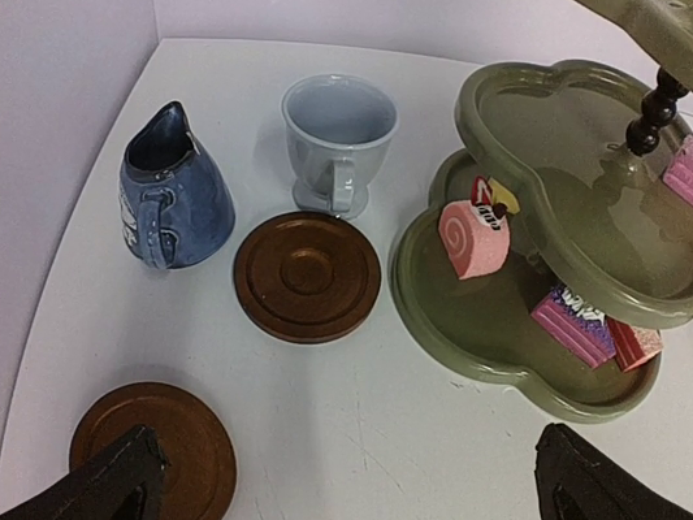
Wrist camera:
### Is the gripper horizontally offset to the right of the dark-blue jug? True or false?
true

### Considering the brown saucer at (196, 459) and the purple-topped slice, which is closer to the gripper's fingertip position?
the brown saucer

### To reach the brown saucer at (196, 459), does the olive-green three-tier stand at (470, 313) need to go left or right, judging by the image?
left

### Against the pink roll cake, is the dark-blue jug positioned right or left in this shot?
left

### Looking at this image, if the gripper moves 100 millimetres forward, will the fingertips stop short of the pink roll cake? True or false?
true

### To bring the dark-blue jug over to the purple-topped slice, does the robot need to move it down or up in the image?
down

### To bring the olive-green three-tier stand at (470, 313) over to the dark-blue jug, does the robot need to move it down or up in the image?
up

